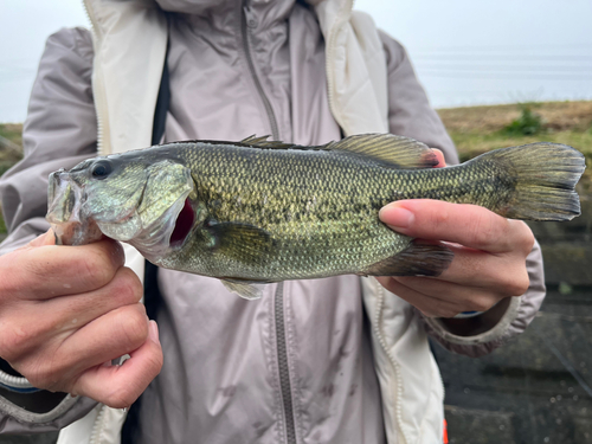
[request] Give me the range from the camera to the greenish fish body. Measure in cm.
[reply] 28.0
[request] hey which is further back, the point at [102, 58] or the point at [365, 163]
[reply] point at [102, 58]
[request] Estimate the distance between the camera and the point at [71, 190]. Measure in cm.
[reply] 26.7
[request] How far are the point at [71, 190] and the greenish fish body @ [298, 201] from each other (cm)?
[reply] 11.6
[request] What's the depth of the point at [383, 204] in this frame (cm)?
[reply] 29.0
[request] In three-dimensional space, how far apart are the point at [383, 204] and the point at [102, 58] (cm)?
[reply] 24.6
